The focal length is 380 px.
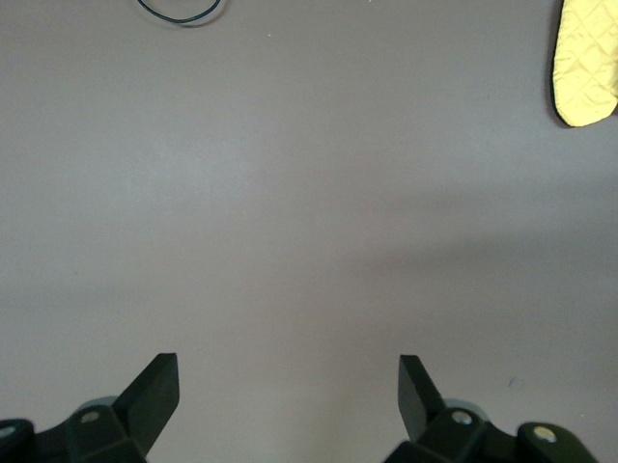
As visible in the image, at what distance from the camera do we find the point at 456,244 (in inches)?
23.52

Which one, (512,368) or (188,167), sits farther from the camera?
(512,368)

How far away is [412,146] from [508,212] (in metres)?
0.187

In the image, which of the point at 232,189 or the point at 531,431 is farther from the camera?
the point at 232,189

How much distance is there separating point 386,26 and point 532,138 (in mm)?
281

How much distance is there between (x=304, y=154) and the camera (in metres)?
0.579

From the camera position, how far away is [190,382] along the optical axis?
25.03 inches

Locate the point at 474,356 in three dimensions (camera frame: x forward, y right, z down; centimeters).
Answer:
(62.5, 27.3, 20.3)

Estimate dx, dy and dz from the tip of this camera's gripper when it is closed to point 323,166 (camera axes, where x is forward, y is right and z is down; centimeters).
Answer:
(41.7, 2.7, -17.0)

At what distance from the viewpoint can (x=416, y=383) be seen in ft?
0.415

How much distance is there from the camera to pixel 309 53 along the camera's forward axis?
1.830 feet

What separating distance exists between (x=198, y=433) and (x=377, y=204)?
50.1 centimetres

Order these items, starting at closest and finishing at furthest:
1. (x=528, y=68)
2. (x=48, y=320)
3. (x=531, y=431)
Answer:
(x=531, y=431) → (x=528, y=68) → (x=48, y=320)

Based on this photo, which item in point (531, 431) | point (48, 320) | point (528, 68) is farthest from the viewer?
point (48, 320)

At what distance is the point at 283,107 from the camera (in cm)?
56.9

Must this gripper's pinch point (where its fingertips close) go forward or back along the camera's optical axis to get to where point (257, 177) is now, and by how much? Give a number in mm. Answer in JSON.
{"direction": "forward", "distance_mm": 420}

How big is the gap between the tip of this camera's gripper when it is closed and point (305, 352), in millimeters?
481

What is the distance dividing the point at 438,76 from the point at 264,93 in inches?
10.43

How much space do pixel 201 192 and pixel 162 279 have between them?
0.157 metres

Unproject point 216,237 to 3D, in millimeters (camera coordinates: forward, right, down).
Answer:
(599, -152, 3)

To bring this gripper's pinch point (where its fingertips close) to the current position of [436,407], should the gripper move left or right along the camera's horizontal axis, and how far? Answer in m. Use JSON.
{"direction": "right", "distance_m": 0.049}

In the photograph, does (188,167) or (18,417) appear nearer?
(188,167)

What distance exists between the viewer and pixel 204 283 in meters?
0.610

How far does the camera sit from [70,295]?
0.615m

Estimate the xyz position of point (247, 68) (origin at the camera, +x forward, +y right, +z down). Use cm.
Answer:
(56.2, -9.7, -25.2)

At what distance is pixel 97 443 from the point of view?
0.097m

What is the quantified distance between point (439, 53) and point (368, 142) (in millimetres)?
167
